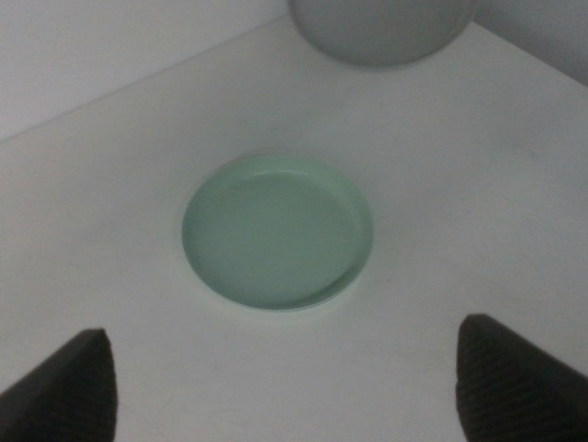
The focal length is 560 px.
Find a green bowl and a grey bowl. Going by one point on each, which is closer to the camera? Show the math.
Green bowl: pixel (279, 230), depth: about 57.0 cm
Grey bowl: pixel (379, 23), depth: about 79.7 cm
Compare the depths: 57.0 < 79.7
Closer: green bowl
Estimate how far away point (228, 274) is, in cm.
53.6
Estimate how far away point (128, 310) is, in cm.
51.4
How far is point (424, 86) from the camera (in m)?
0.712
